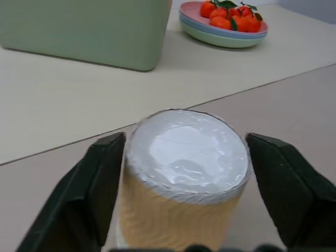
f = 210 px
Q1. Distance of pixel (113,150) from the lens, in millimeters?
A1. I'd estimate 86 mm.

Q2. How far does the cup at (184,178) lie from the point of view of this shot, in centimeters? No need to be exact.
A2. Maybe 8 cm.

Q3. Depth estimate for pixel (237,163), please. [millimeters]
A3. That's 85 mm.

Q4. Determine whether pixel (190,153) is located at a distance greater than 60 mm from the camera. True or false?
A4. true

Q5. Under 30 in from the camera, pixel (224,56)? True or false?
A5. true

